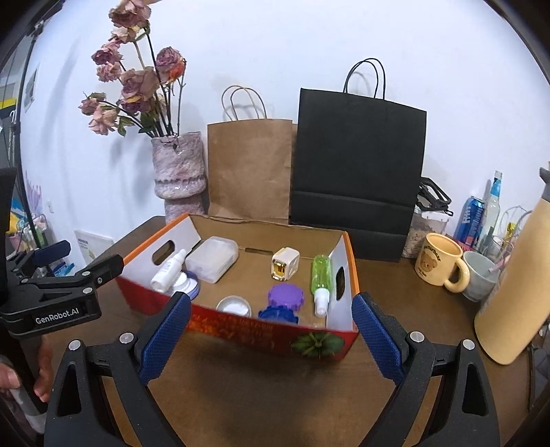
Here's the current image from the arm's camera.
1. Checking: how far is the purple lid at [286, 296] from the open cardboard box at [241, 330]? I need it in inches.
Close to 4.0 inches.
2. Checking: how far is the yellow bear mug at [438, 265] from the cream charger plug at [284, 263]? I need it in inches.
Close to 11.8 inches.
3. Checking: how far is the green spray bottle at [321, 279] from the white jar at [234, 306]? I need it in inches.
Close to 5.4 inches.
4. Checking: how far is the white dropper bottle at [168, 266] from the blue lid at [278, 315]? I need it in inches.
Close to 7.0 inches.
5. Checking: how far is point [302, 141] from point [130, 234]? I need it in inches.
Close to 19.1 inches.
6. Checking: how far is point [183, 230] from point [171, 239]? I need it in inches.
Close to 1.5 inches.
